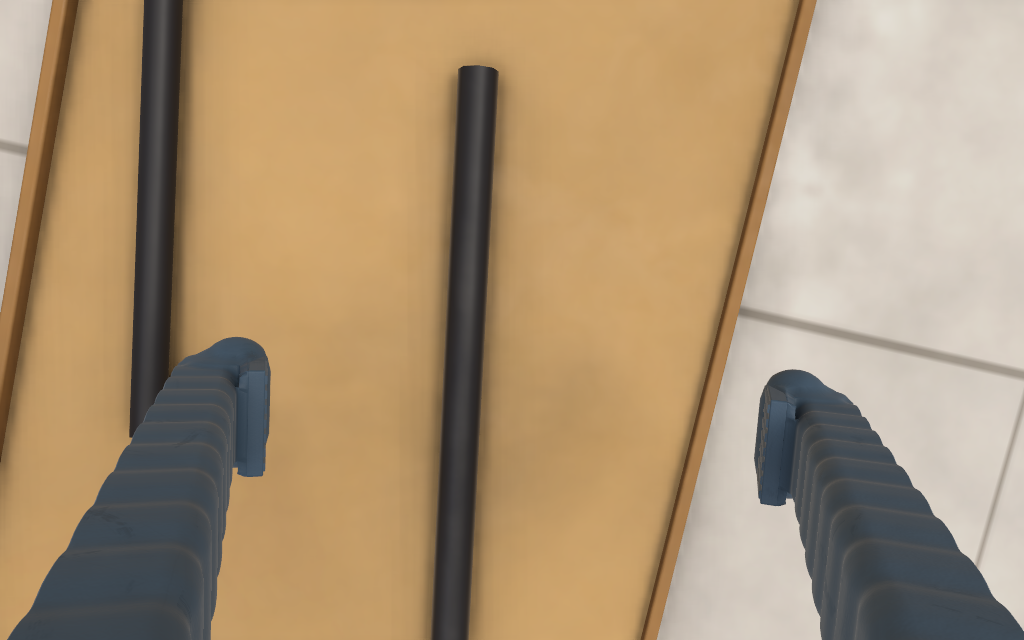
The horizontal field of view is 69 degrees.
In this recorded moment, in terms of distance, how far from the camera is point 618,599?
44.5 centimetres

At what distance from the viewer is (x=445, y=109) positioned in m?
0.416

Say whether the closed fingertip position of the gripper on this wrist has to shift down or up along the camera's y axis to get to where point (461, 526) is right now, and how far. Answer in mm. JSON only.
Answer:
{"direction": "down", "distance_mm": 79}

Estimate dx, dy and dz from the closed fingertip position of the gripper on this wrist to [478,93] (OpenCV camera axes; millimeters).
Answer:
(-19, -156, 94)

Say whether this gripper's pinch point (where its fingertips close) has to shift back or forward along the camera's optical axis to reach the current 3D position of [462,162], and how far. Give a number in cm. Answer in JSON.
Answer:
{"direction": "forward", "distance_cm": 9.9}

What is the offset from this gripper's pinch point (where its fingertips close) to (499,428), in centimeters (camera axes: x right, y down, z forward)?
(-0.8, 2.6, 13.3)

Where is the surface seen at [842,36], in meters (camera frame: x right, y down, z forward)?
(0.196, -0.168, 0.443)

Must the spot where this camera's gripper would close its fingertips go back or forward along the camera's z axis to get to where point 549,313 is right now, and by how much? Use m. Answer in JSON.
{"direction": "forward", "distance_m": 0.127}

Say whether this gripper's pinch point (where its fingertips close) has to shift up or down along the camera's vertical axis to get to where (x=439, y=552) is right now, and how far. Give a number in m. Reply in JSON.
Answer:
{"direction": "down", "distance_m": 0.094}

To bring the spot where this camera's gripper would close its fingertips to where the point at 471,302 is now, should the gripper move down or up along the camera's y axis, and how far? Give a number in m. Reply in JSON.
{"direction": "up", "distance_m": 0.046}

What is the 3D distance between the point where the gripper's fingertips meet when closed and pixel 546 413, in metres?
0.135

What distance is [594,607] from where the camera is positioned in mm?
445

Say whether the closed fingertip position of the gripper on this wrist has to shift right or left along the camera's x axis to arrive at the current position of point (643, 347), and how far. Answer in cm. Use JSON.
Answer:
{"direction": "right", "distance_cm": 7.5}

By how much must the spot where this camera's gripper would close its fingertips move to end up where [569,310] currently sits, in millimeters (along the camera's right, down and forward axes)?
(32, -42, 127)

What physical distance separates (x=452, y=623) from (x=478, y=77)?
0.986 ft

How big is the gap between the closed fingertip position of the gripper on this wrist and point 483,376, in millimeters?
131

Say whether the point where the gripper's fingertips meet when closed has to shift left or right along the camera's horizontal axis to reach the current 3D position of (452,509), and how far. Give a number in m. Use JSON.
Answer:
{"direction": "left", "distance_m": 0.034}

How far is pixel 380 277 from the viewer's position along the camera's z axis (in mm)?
424
